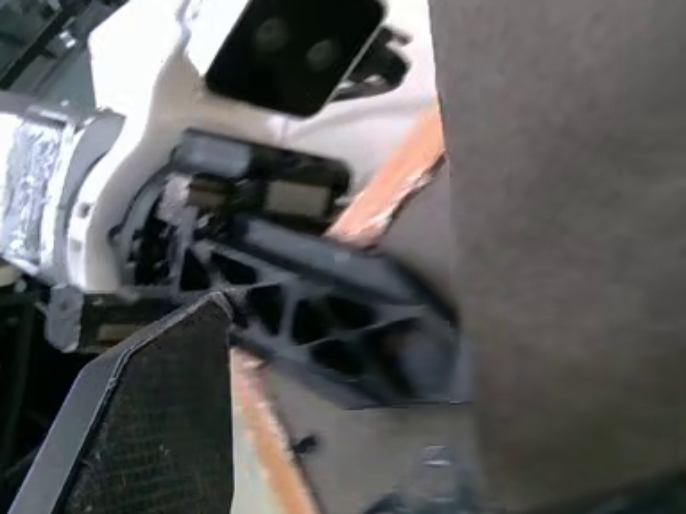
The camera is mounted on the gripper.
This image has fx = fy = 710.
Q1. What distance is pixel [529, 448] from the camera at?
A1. 4 in from the camera.

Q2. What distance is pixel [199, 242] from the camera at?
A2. 7 in from the camera.

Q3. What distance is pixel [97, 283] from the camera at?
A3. 7 in from the camera.

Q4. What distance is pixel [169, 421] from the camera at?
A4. 3 in from the camera.

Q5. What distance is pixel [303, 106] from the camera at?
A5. 7 in from the camera.

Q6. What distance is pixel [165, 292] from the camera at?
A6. 7 in from the camera.

